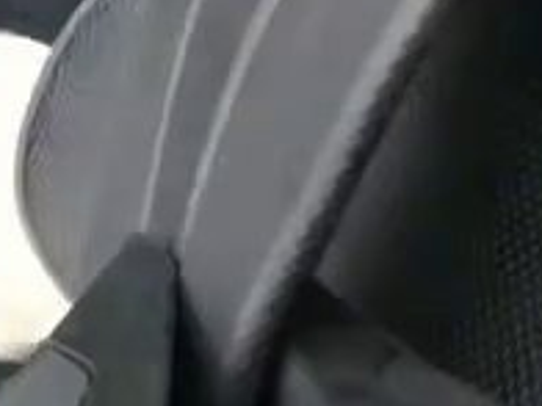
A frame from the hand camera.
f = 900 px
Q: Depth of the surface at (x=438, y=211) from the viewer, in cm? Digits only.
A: 15
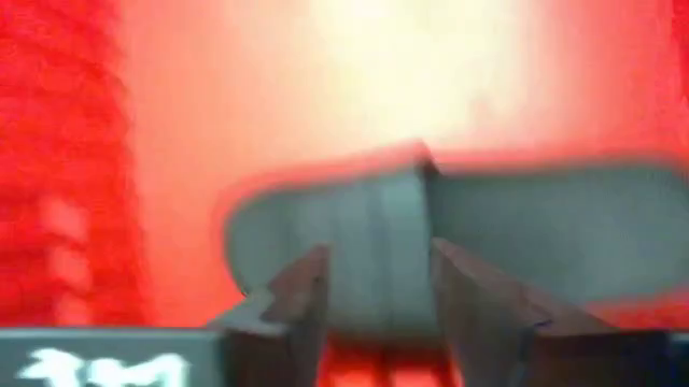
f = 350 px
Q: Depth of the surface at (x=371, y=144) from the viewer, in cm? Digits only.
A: 24
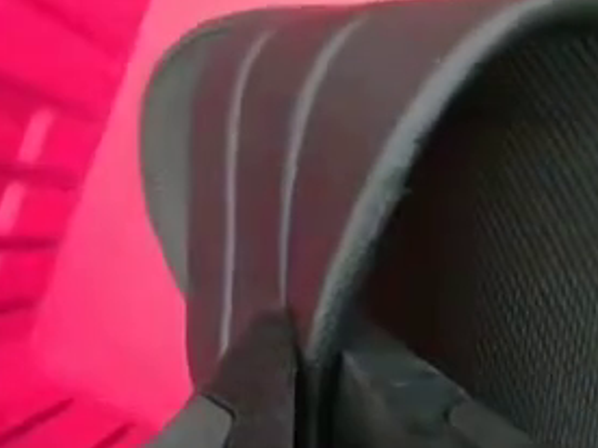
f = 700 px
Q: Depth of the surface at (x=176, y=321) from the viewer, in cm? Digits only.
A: 32
